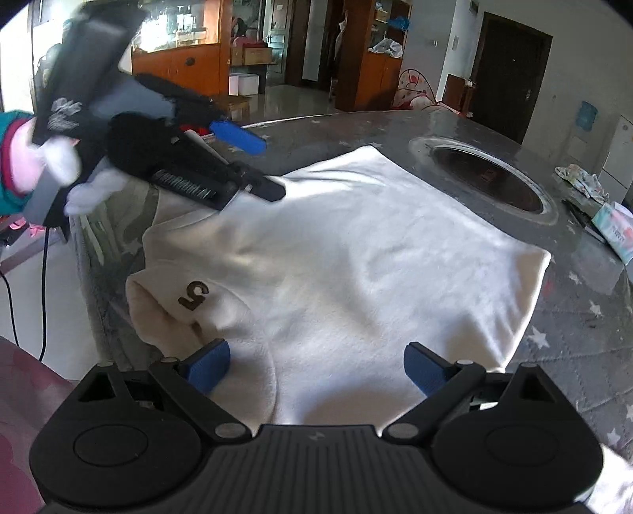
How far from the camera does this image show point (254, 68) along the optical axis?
3211 millimetres

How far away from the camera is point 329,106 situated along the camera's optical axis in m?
3.239

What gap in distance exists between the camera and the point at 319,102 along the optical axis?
133.38 inches

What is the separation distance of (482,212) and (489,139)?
0.559m

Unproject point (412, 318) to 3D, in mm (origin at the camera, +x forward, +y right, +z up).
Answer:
(189, 65, -30)

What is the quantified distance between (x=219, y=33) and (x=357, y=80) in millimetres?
1830

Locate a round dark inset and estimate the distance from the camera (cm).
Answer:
[491, 178], 44.3 cm

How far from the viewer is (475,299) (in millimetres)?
209

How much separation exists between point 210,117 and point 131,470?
24.0cm

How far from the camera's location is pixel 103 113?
0.112 metres

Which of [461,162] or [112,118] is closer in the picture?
[112,118]

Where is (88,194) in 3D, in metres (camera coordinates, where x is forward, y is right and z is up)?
(0.163, -0.168, 0.058)

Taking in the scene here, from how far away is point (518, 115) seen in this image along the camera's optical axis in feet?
9.836

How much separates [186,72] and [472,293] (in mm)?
2187

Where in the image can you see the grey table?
[574, 316]

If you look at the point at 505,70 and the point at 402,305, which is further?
the point at 505,70

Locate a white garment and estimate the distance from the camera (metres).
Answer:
(336, 253), 0.228 metres

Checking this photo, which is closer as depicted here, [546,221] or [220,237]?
[220,237]

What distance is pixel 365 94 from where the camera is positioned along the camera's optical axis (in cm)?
299.6

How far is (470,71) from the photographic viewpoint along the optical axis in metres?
3.075
